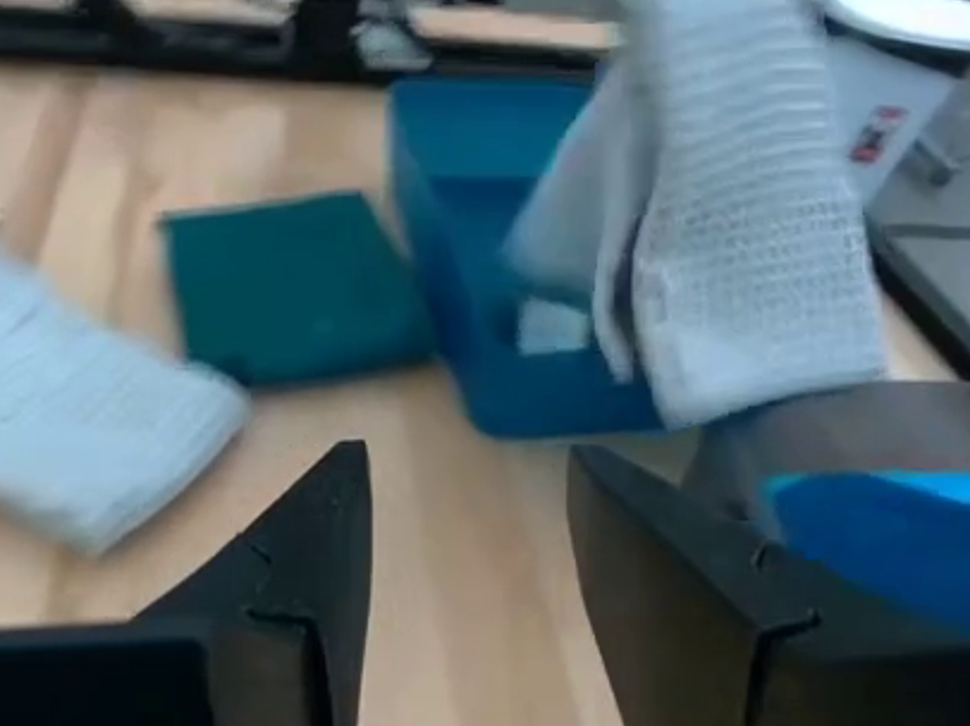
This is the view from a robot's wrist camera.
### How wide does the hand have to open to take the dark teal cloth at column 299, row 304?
roughly 0.120 m

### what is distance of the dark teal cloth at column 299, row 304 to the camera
roughly 0.397 m

